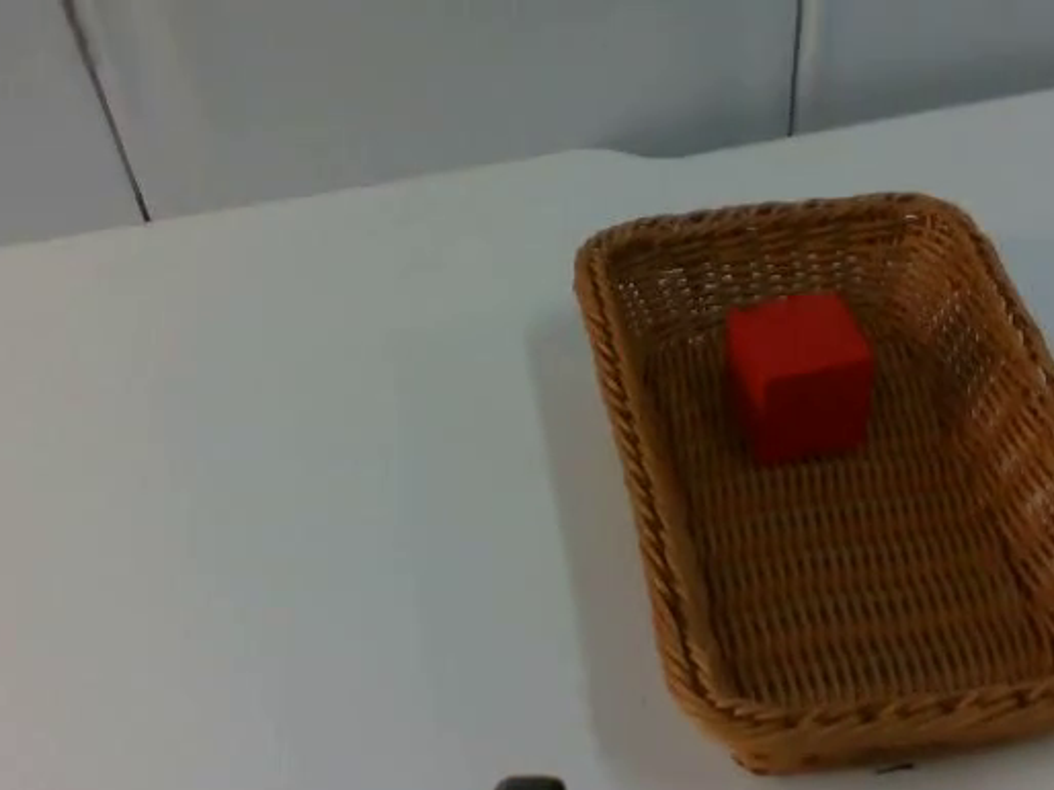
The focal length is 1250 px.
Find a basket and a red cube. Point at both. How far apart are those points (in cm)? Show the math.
Basket: pixel (952, 585), depth ≈ 49.8 cm
Red cube: pixel (796, 349), depth ≈ 51.8 cm
Gap across the image ≈ 11.2 cm
Depth gap = 51.8 − 49.8 = 2.0 cm
Total distance = √(gap across the image² + depth gap²) = √(11.2² + 2.0²) = 11.4 cm
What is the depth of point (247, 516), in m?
0.561
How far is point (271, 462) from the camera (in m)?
0.584
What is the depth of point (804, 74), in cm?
75.7
